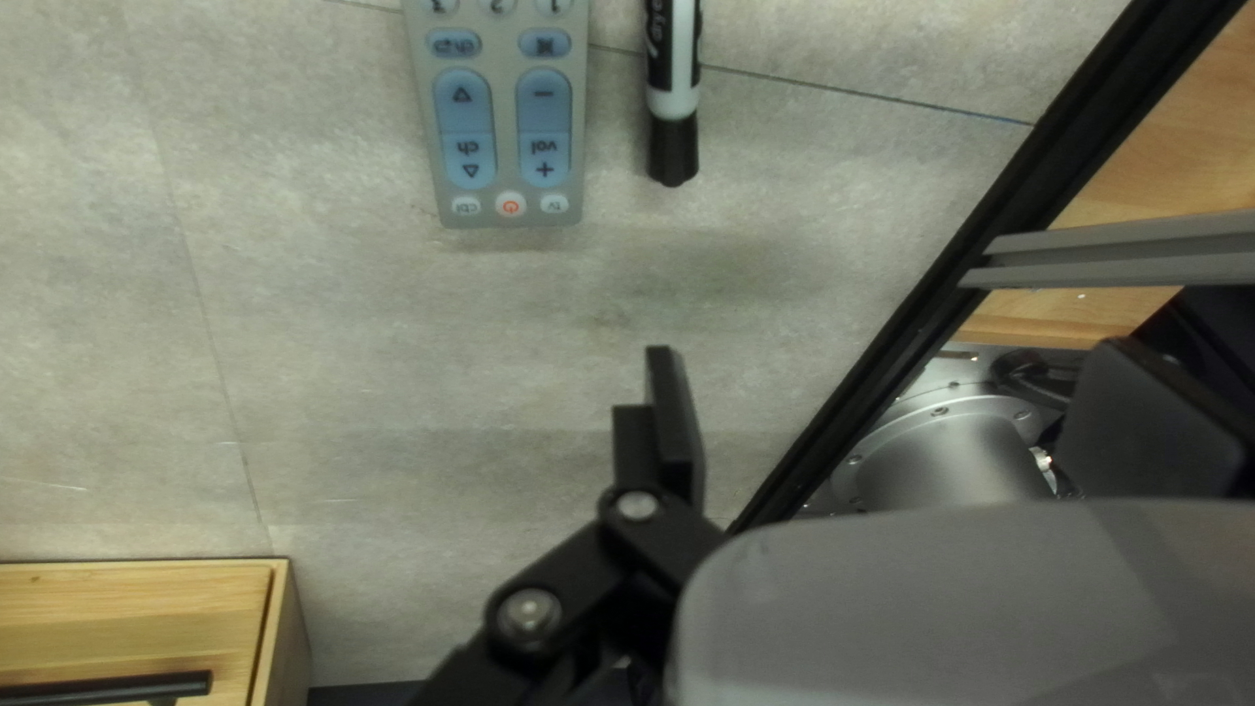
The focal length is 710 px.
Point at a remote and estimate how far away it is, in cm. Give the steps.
Position in the image: (506, 144)
Endpoints: (422, 114), (584, 114)
Span in pixels = 584 − 422 = 162 px
Real span ≈ 4.6 cm
Depth = focal length × real span / span in pixels = 710 × 4.6 / 162 = 20.2 cm
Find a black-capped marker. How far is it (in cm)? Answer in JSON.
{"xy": [673, 99], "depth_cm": 21.0}
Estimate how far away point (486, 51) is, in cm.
18.6
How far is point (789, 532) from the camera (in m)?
0.080
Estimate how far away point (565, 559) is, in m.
0.104
